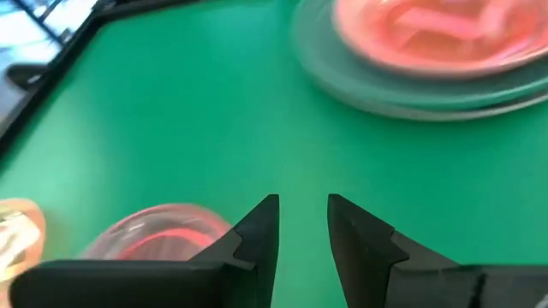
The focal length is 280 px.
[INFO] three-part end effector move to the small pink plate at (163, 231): left by 10.0 cm, down by 7.6 cm and forward by 9.0 cm
